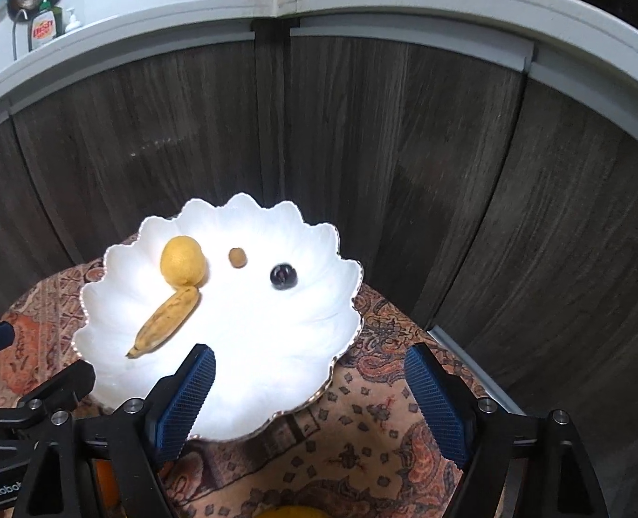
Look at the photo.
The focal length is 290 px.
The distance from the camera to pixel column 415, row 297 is 359 millimetres.
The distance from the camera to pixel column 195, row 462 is 183 millimetres.
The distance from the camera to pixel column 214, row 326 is 282 millimetres.
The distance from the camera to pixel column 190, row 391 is 84 millimetres.
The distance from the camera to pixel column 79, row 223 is 353 millimetres.
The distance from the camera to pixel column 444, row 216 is 277 millimetres.
